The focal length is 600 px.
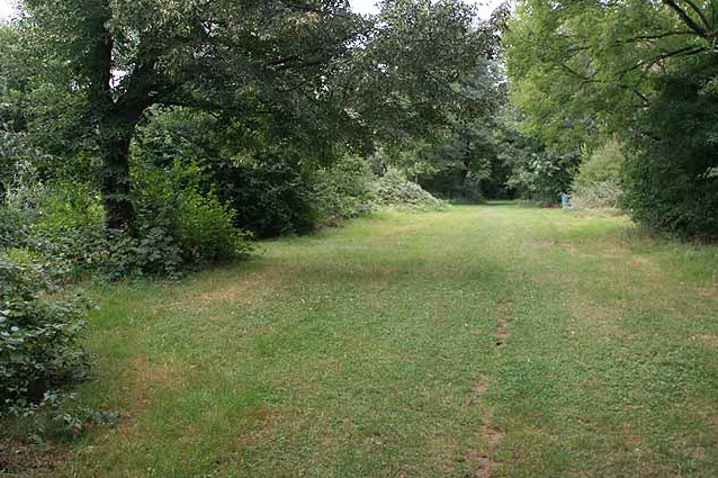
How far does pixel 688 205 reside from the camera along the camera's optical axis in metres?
13.8

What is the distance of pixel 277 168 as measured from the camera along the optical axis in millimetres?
17018

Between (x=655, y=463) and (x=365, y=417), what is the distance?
200 centimetres

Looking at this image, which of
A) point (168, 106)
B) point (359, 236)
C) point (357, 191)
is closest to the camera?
point (168, 106)

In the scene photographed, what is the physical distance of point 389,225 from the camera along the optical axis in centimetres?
2184

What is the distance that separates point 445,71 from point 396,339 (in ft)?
15.9

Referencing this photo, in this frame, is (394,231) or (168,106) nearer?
(168,106)

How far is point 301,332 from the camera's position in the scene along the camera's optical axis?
6.98m

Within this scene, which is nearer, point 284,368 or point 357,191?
point 284,368

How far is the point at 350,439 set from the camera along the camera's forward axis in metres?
4.23

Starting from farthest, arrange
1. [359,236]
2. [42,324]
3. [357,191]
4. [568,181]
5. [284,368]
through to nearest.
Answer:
1. [568,181]
2. [357,191]
3. [359,236]
4. [284,368]
5. [42,324]

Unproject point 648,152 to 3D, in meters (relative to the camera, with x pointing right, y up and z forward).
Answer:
(7.17, 2.14, 14.68)

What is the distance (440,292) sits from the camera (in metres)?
9.22

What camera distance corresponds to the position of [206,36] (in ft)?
31.2

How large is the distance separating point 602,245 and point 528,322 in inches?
335

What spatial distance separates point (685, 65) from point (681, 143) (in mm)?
1751

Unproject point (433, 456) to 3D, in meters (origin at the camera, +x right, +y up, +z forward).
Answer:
(0.49, -1.42, 3.96)

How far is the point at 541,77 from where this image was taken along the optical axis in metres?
15.2

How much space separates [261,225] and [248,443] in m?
13.4

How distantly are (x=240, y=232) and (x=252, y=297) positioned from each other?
3888 mm

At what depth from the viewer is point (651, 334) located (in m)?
6.61

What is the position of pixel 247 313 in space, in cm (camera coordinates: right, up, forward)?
(-144, -95, 785)
